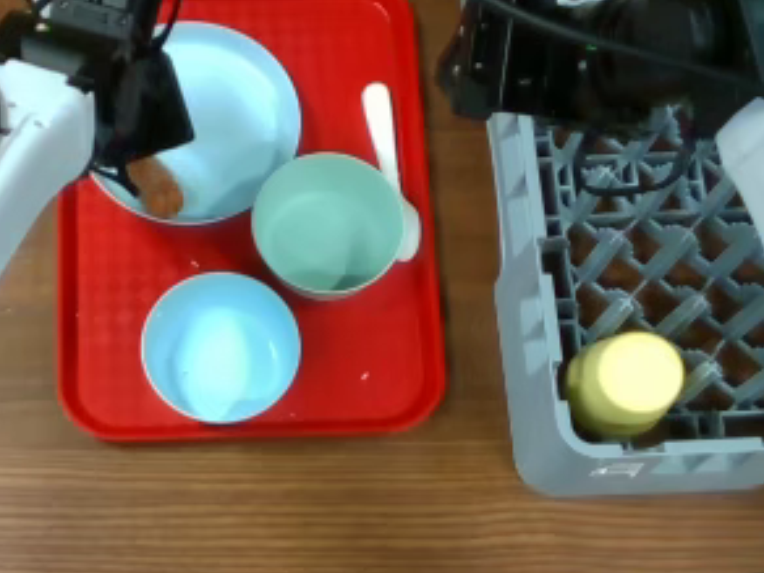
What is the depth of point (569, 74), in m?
0.60
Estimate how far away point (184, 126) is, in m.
0.83
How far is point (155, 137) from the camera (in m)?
0.83
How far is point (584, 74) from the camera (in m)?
0.59
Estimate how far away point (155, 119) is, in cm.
83.1
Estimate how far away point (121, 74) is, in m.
0.66
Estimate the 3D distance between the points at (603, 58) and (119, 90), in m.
0.25
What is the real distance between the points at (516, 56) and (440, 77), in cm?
8.7
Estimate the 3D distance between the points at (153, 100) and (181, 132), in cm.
2.9
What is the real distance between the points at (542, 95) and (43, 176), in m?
0.26
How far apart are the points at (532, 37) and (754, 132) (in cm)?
18.5
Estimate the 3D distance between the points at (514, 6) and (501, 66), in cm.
3.1
